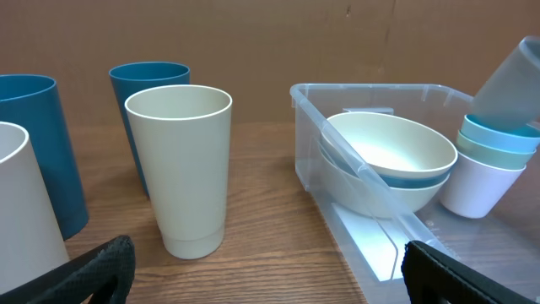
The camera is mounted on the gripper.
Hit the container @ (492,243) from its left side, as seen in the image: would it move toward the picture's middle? No
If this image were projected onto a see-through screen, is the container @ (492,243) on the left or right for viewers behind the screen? Left
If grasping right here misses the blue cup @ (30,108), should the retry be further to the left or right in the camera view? Left
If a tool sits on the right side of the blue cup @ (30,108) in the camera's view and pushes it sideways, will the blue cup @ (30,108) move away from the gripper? Yes
